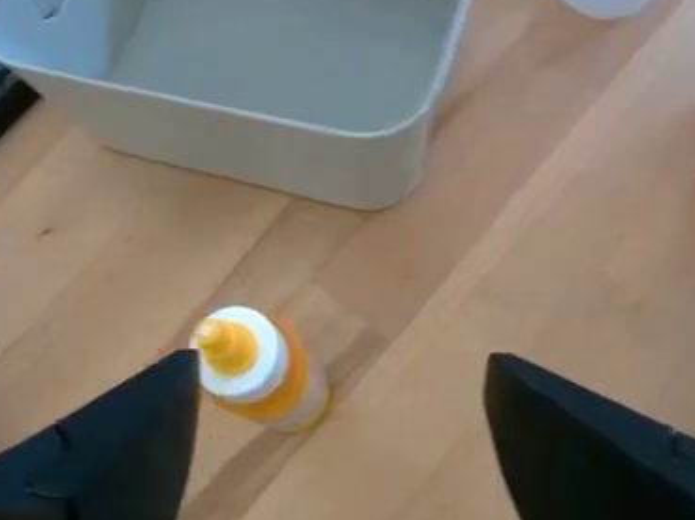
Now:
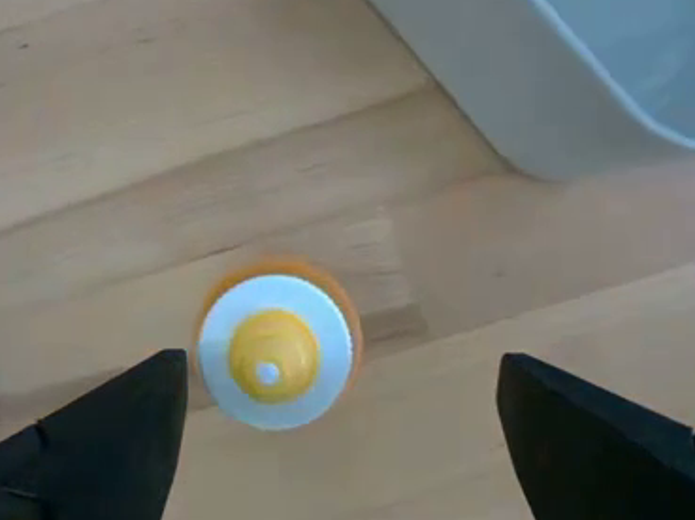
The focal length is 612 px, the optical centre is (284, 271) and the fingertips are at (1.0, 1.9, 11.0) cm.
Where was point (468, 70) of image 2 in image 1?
[295, 174]
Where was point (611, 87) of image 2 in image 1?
[344, 135]
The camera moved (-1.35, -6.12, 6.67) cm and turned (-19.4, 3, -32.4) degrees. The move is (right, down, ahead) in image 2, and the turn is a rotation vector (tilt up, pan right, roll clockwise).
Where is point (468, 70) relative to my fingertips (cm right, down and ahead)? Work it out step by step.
Match in image 1: (295, 174)
Lens distortion: small
Corrected for the turn = (295, 174) rotated by (19.4, -3, 32.4) degrees = (382, -32)
Parallax in y = -32 - 70 = -102 px
Pixels from centre = -32 - 271 = -303 px
Depth = (focal length * move down - pixels from centre * move ahead) / parallax = (612 * (-6.12) - (-303) * 6.67) / (-102) = (-3745.44 - (-2021.01)) / (-102) = -1724.43 / (-102) = 16.9 cm
Right of the camera = (x - centre x) * depth / focal length = (468 - 284) * 16.9 / 612 = 5.1 cm
Down from the camera = (y - centre y) * depth / focal length = (70 - 271) * 16.9 / 612 = -5.6 cm
Offset = (right, down, depth) - fingertips = (5.1, -5.6, 16.9) - (1.0, 1.9, 11.0) = (4.1, -7.5, 5.9) cm
Between the fingers? no
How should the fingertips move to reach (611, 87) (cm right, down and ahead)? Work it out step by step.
Match in image 1: (344, 135)
Lens distortion: small
Corrected for the turn = (344, 135) rotated by (19.4, -3, 32.4) degrees = (452, -41)
Parallax in x = 452 - 611 = -159 px
Pixels from centre = 452 - 284 = 168 px
Depth = (focal length * move right - pixels from centre * move ahead) / parallax = (612 * (-1.35) - 168 * 6.67) / (-159) = (-826.2 - 1120.56) / (-159) = -1946.76 / (-159) = 12.2 cm
Right of the camera = (x - centre x) * depth / focal length = (611 - 284) * 12.2 / 612 = 6.5 cm
Down from the camera = (y - centre y) * depth / focal length = (87 - 271) * 12.2 / 612 = -3.7 cm
Offset = (right, down, depth) - fingertips = (6.5, -3.7, 12.2) - (1.0, 1.9, 11.0) = (5.5, -5.6, 1.2) cm
Between the fingers? no
